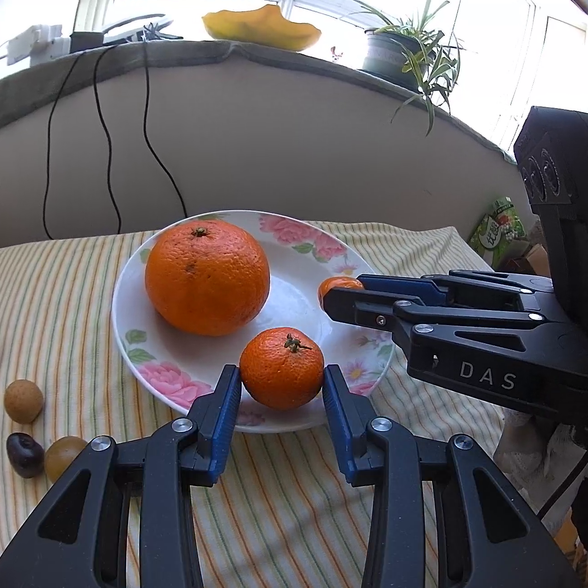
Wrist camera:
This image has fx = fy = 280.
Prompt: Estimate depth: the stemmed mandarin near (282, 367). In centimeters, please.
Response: 10.4 cm

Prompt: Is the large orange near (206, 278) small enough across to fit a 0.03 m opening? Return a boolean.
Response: False

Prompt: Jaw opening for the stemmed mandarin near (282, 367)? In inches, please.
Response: 1.4 in

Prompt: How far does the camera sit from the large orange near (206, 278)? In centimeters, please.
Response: 13.1 cm

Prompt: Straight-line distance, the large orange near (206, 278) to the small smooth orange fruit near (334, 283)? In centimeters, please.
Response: 6.9 cm

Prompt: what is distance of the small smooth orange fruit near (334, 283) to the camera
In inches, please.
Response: 6.0 in

